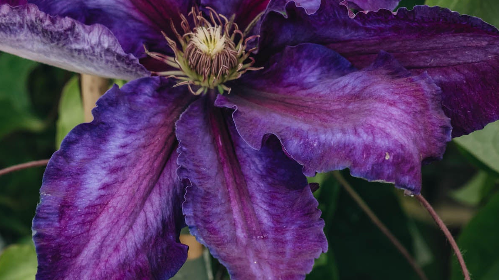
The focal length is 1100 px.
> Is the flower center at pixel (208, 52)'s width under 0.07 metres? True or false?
true
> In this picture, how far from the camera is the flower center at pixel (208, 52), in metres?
roughly 0.320 metres
